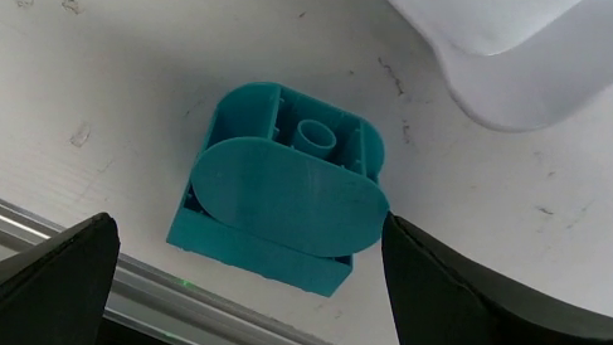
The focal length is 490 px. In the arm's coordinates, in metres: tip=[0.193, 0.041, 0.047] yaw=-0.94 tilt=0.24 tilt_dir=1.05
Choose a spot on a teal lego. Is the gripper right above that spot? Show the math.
Teal lego: at (281, 189)
Spot straight below the gripper: (252, 207)
Error right in the picture ≈ 0.009 m
Error up in the picture ≈ 0.009 m
Picture right, in the arm's axes = (cos(yaw), sin(yaw)) = (cos(-0.94), sin(-0.94)) = (0.590, -0.808)
Picture up, in the arm's axes = (-sin(yaw), cos(yaw)) = (0.808, 0.590)
Move = error right · picture right + error up · picture up = 0.009 · (0.590, -0.808) + 0.009 · (0.808, 0.590) = (0.013, -0.002) m
New position = tip + move = (0.193, 0.041) + (0.013, -0.002) = (0.206, 0.039) m
Length of the move = √(0.013² + (-0.002)²) = 0.013 m
Lined up (within 0.02 m)? 0.013 < 0.02, so yes
